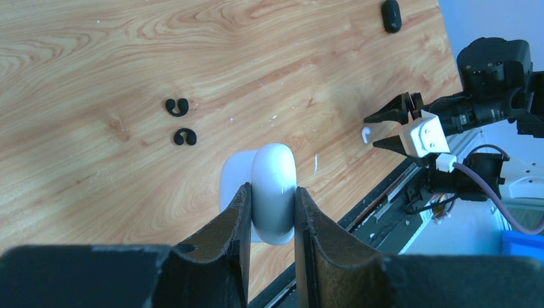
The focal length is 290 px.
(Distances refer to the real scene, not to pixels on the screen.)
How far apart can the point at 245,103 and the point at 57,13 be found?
0.741 feet

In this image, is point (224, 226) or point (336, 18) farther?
point (336, 18)

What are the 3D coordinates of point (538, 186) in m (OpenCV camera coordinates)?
(0.446, 0.055, 0.467)

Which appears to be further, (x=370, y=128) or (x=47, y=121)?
(x=370, y=128)

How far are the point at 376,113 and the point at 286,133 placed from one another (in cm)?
17.8

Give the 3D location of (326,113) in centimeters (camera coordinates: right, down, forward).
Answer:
(9.2, -6.8, 49.1)

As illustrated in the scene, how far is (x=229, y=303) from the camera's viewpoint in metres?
0.068

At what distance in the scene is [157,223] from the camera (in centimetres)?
34.1

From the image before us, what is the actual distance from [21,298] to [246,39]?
423 millimetres

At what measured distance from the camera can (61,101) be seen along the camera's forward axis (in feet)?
0.975

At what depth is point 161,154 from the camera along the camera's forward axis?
347 millimetres

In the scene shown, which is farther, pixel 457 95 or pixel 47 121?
pixel 457 95

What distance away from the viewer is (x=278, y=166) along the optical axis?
14.1cm

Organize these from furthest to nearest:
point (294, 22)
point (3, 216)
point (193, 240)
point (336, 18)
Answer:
1. point (336, 18)
2. point (294, 22)
3. point (3, 216)
4. point (193, 240)

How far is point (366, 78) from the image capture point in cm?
55.0

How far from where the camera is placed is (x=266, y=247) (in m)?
0.419

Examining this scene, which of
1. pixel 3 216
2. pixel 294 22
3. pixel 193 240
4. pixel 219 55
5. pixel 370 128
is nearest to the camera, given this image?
pixel 193 240

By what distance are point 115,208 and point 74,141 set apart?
0.081 meters

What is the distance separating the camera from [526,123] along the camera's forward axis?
0.356 metres

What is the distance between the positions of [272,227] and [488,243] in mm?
938

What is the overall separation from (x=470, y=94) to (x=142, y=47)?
0.427 metres

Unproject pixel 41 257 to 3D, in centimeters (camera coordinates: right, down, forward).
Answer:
(-2.7, 1.2, 3.4)

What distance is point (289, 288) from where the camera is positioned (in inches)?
17.35
